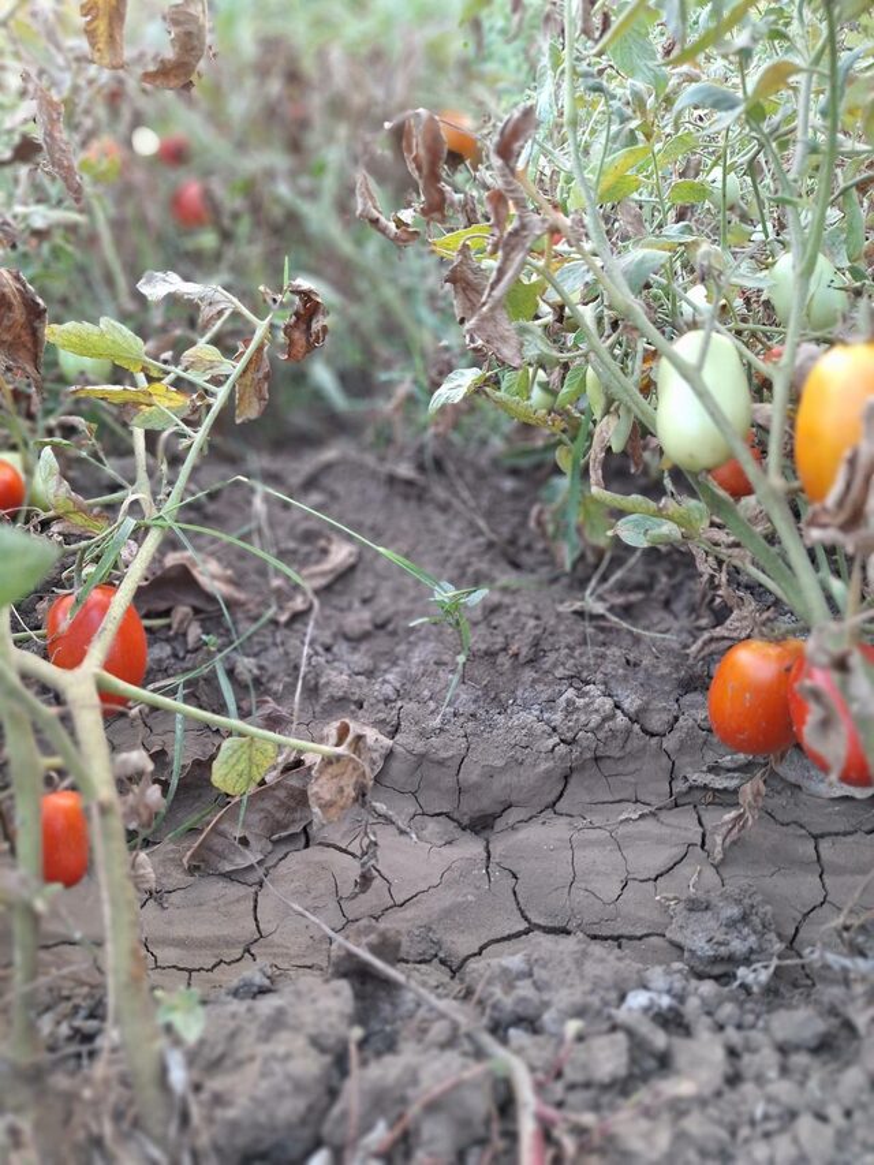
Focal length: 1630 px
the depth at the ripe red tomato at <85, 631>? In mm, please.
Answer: Approximately 765 mm.
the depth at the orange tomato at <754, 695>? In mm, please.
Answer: Approximately 709 mm.
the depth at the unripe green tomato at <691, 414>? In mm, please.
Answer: Approximately 678 mm.
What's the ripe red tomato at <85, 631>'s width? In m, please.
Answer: Approximately 0.040 m.
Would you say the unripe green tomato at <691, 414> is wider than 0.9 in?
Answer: Yes.
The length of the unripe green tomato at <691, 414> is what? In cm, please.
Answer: Approximately 5.8 cm.
